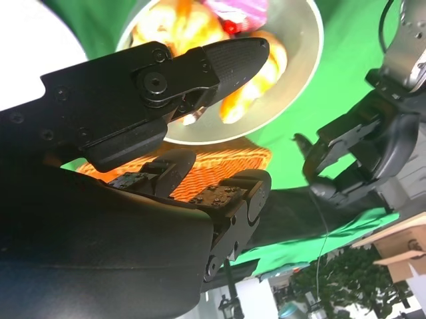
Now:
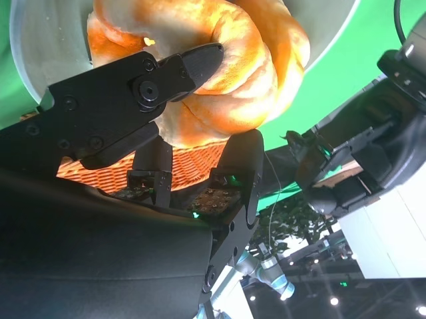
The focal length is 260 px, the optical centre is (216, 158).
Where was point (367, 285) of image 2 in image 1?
out of view
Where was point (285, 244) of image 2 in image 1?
[347, 313]
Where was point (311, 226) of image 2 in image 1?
[379, 294]
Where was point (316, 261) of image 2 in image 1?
out of view
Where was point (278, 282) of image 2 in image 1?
out of view
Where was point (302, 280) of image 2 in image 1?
out of view
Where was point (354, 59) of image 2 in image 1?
hidden
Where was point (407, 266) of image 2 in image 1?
out of view
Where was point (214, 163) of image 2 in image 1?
hidden
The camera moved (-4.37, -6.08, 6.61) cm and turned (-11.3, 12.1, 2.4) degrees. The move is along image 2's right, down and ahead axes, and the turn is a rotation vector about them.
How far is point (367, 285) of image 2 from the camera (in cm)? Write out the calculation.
In image 1: out of view, so can't triangulate
Depth by eye ≈ 445.6 cm
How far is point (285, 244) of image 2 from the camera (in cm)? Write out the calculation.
In image 1: (347, 313)
Lens distortion: small
Without the rotation = (347, 313) rotated by (11.3, -12.1, -2.4) degrees = (280, 238)
Shift in y = 238 - 244 = -6 px, too small to triangulate
Depth by eye ≈ 449.0 cm
